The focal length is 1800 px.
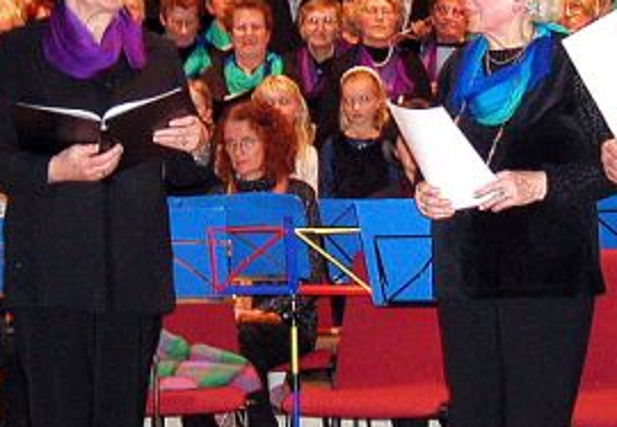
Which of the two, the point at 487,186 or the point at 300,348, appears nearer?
the point at 487,186

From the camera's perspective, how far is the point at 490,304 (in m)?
4.75

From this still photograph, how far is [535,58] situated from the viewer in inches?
186

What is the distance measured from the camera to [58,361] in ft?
15.6

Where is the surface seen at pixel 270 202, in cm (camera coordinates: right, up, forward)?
(-11, 3, 545)

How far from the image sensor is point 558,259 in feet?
15.3

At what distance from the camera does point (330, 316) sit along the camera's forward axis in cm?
751

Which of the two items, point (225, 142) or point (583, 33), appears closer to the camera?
point (583, 33)

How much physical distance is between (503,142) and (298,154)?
7.90 feet

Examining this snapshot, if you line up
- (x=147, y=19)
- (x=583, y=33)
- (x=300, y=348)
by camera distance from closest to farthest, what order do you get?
(x=583, y=33), (x=300, y=348), (x=147, y=19)

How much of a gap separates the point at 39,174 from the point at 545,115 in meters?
1.32

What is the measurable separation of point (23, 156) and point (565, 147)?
1.41 meters

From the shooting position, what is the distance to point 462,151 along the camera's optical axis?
4.47 meters

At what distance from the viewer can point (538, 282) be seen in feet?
15.3

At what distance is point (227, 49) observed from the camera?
877 centimetres

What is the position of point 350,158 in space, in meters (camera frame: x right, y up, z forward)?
(0.17, 0.22, 7.27)

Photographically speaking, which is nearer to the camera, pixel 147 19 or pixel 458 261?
pixel 458 261

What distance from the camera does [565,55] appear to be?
472cm

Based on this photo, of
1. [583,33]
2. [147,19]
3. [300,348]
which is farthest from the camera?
[147,19]

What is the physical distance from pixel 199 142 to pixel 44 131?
0.40 metres

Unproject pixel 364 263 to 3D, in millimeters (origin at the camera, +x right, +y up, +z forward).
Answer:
(175, -156, 5604)

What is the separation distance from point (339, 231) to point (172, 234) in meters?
0.57

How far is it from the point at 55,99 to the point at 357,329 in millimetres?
1613
